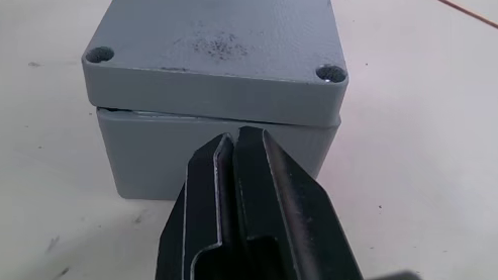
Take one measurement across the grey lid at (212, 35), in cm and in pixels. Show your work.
Actual size ≈ 6.5 cm
Edge pixels: (98, 27), (340, 45)
Size in the image = √((340 - 98)² + (45 - 27)²) = 243 px
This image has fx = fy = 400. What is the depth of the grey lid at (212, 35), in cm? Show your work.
Distance from the camera = focal length · actual size / size in the image = 400 · 6.5 / 243 = 10.7 cm
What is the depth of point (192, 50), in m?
0.101
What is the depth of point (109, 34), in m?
0.104
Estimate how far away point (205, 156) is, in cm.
9.6
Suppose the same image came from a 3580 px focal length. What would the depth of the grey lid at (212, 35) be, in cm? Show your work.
Distance from the camera = focal length · actual size / size in the image = 3580 · 6.5 / 243 = 95.8 cm
